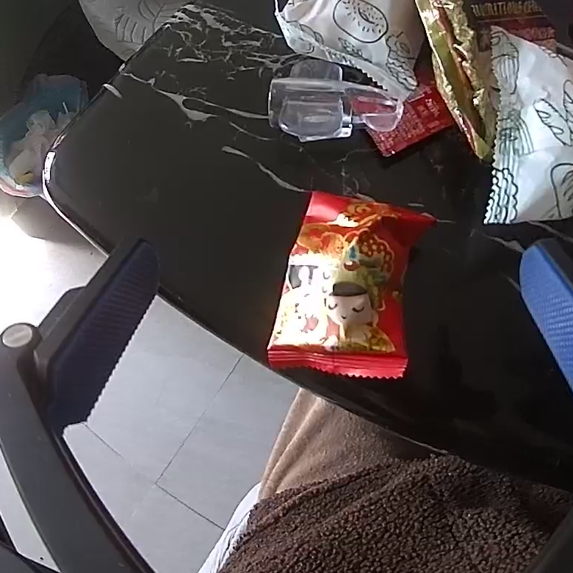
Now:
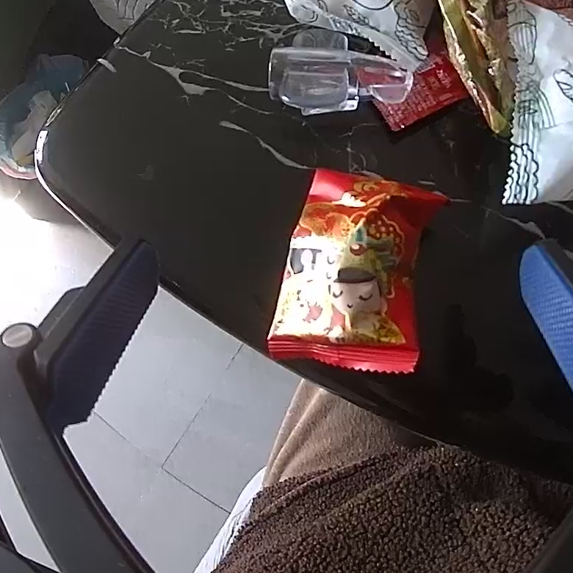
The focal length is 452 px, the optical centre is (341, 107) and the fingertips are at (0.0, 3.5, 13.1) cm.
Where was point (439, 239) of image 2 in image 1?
[426, 257]
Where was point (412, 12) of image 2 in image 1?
[402, 45]
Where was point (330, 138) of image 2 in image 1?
[325, 163]
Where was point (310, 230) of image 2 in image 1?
[307, 248]
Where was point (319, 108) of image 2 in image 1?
[316, 135]
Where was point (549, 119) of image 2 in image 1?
[528, 145]
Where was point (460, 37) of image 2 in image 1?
[447, 68]
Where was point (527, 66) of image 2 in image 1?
[509, 96]
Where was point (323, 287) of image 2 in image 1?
[319, 300]
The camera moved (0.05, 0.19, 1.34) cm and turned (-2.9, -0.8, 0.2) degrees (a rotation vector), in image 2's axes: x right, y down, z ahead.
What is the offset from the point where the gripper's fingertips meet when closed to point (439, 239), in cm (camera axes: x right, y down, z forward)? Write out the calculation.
In image 1: (426, 257)
Lens distortion: small
Without the rotation = (426, 257) rotated by (2.9, 0.8, -0.2) degrees = (432, 232)
Disparity in x = 432 - 439 = -7 px, too small to triangulate
Estimated depth: about 16.7 cm
Right of the camera: about 3.8 cm
Down from the camera: about 5.1 cm
Offset = (right, down, depth) - fingertips = (3.8, 5.1, 16.7) - (0.0, 3.5, 13.1) = (3.8, 1.6, 3.6) cm
Between the fingers? no
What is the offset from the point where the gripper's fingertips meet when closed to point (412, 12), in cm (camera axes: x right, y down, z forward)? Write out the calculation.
In image 1: (402, 45)
Lens distortion: small
Without the rotation = (402, 45) rotated by (2.9, 0.8, -0.2) degrees = (409, 21)
Disparity in y = 21 - 12 = 9 px, too small to triangulate
Estimated depth: about 19.0 cm
Right of the camera: about 3.1 cm
Down from the camera: about -4.1 cm
Offset = (right, down, depth) - fingertips = (3.1, -4.1, 19.0) - (0.0, 3.5, 13.1) = (3.1, -7.6, 5.9) cm
Between the fingers? no
